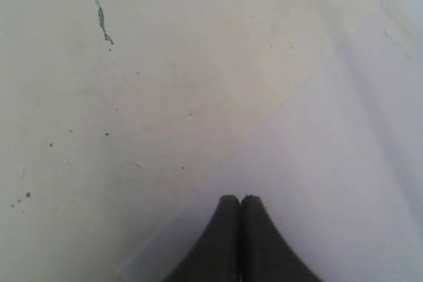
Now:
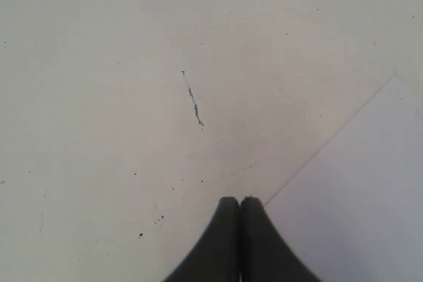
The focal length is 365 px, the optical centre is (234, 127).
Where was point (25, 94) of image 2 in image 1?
out of view
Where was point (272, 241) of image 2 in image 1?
on the gripper
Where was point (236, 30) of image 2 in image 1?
out of view
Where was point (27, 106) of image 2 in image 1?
out of view
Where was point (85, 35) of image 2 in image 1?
out of view
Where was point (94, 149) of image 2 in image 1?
out of view
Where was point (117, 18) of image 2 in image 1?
out of view
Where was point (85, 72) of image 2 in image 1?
out of view
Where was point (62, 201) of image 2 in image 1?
out of view
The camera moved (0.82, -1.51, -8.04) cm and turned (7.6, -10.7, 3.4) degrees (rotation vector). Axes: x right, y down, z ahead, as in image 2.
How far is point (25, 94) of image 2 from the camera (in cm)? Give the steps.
Match in image 1: out of view, so can't triangulate
Estimated depth ≈ 21.0 cm
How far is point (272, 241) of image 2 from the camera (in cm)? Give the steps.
Match in image 1: it moves with the camera, so can't triangulate
Estimated depth ≈ 8.8 cm
